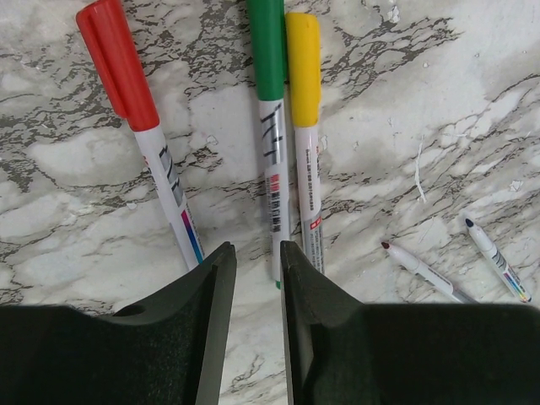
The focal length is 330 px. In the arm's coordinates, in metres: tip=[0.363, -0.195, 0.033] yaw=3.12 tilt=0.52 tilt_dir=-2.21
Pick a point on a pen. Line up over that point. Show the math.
Pen: at (102, 21)
Where the gripper would land: (247, 230)
Error right in the image ≈ -0.046 m
Error up in the image ≈ 0.089 m
Image right, in the arm's axes = (cos(yaw), sin(yaw)) = (cos(3.12), sin(3.12)) = (-1.000, 0.022)
Image up, in the arm's axes = (-sin(yaw), cos(yaw)) = (-0.022, -1.000)
Move = error right * image right + error up * image up = -0.046 * (-1.000, 0.022) + 0.089 * (-0.022, -1.000) = (0.044, -0.090) m
Target = tip + move = (0.363, -0.195) + (0.044, -0.090) = (0.407, -0.285) m
Length of the move = sqrt(0.044^2 + (-0.090)^2) = 0.100 m
Lined up before moving (within 0.02 m)? 0.100 >= 0.02, so no
